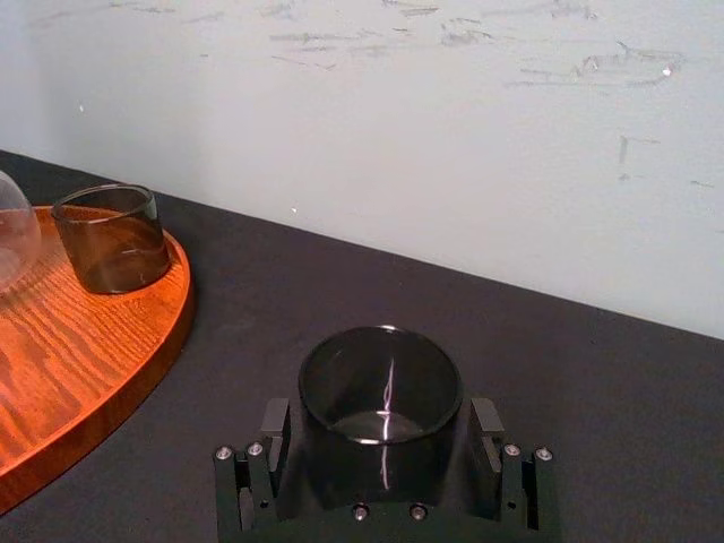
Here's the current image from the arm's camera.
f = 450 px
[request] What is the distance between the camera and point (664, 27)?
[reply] 24.6 cm
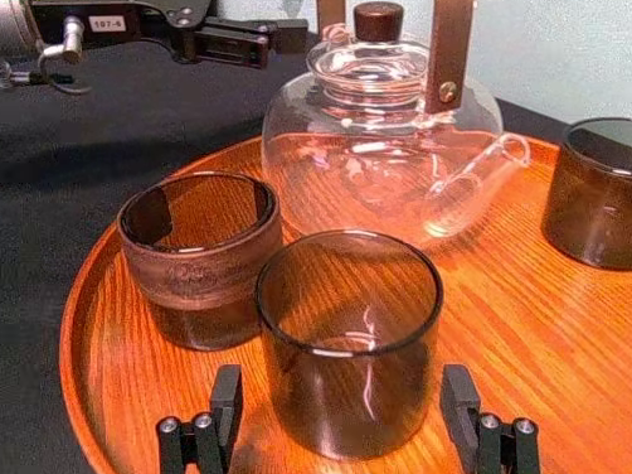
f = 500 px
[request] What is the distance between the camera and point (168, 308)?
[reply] 21.2 cm
